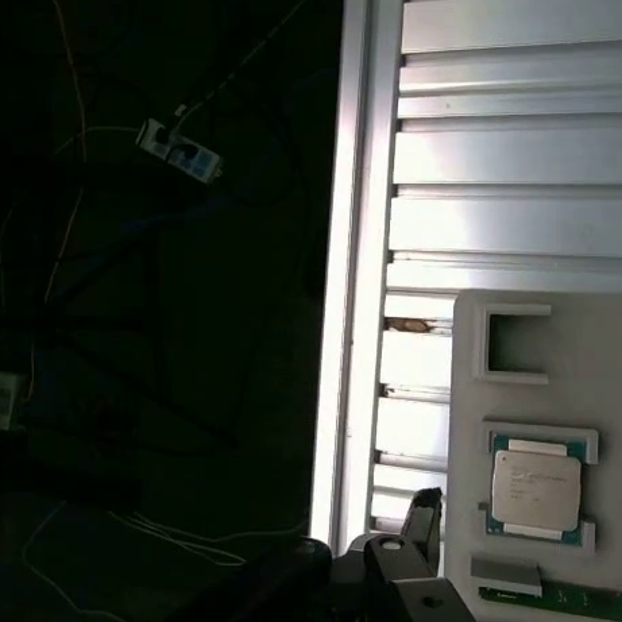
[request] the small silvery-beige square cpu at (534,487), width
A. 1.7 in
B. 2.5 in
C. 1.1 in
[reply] A. 1.7 in
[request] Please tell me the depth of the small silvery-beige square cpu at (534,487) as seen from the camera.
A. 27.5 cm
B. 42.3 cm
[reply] A. 27.5 cm
